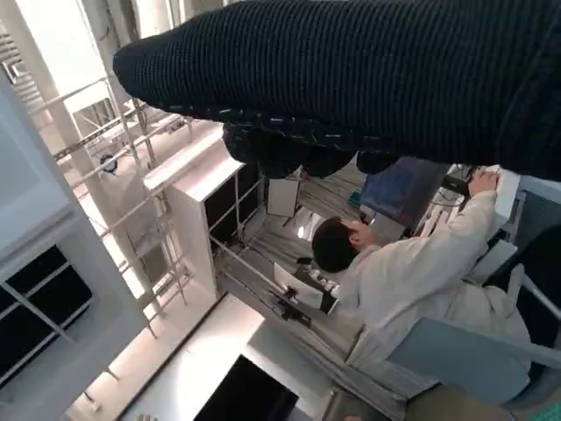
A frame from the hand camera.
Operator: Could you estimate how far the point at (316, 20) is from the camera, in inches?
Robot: Looks like 2.6 inches.
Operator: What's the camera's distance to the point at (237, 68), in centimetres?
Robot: It's roughly 7.4 centimetres from the lens.
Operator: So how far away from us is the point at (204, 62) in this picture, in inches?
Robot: Roughly 3.0 inches.
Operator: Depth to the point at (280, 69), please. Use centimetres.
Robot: 7.0 centimetres or so.
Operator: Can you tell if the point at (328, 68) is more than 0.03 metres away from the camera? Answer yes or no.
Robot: Yes.
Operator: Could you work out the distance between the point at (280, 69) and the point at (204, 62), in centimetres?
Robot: I'd say 1.8 centimetres.
